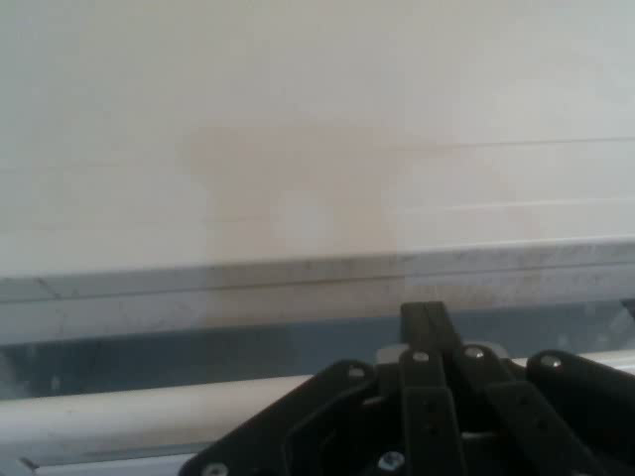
- I'd like the distance from the camera to the pale handle bar at (149, 407). Tell me briefly.
- From the viewpoint of this photo, the pale handle bar at (149, 407) is 8.1 inches away.
- The spot at pixel (526, 240) vs the spot at pixel (501, 95): is the first one farther from the camera? Yes or no?
- no
- The spot at pixel (110, 155) — depth? Tell me briefly.
- Relative to the camera, the spot at pixel (110, 155) sits at a depth of 9.8 inches.
- Give me the range from the camera to the spot at pixel (120, 270). Tell me briefly.
- In this image, the depth of the spot at pixel (120, 270) is roughly 8.6 inches.
